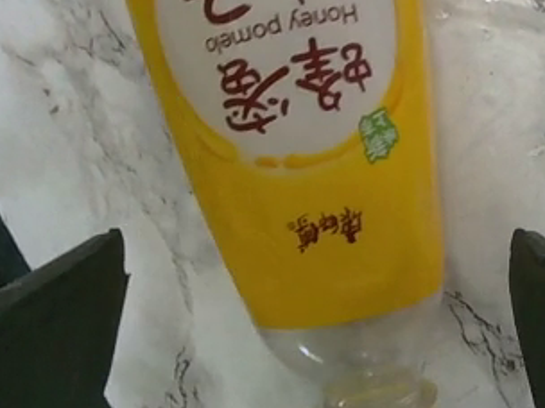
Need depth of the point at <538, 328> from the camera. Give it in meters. That's 0.124 meters.
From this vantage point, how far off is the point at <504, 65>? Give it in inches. The point at <504, 65> sits about 7.0 inches away.
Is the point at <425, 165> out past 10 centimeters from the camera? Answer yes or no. yes
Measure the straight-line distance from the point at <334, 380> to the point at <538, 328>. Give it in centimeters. Estimated: 5.7 centimeters.
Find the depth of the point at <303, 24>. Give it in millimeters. About 137 millimeters.
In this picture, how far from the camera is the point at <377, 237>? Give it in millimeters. I'd estimate 151 millimeters.
